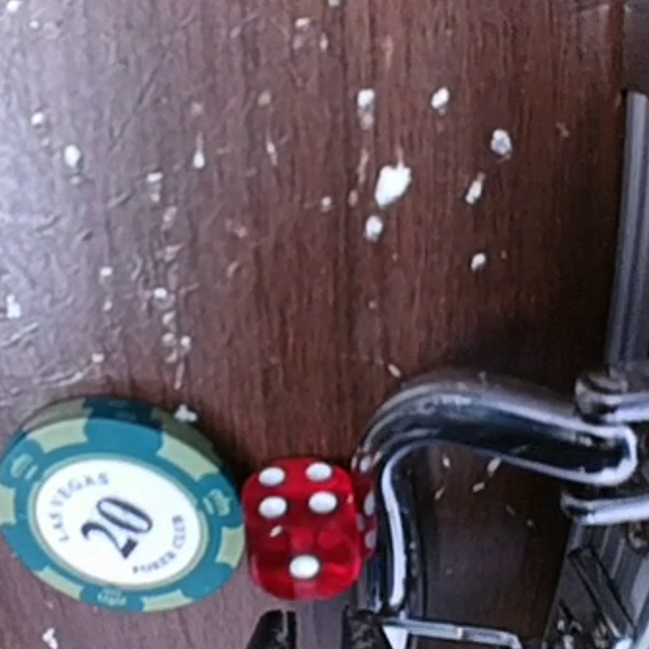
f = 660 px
Compare the true physical dimensions of the small red die and the green chip. Which is smaller?
small red die
To get the small red die over to the green chip, would it have to go right or left in the image?
left
